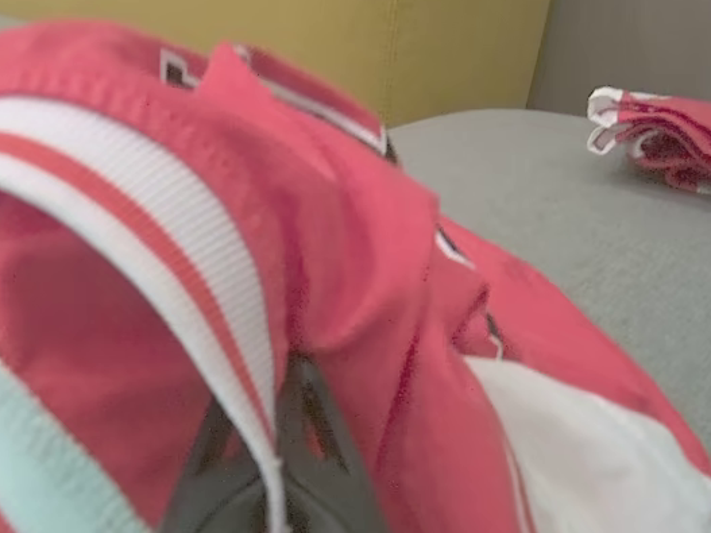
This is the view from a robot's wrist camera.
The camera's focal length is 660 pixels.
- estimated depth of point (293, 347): 0.096 meters.
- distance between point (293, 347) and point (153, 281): 0.029 meters.
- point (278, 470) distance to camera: 0.076 meters.
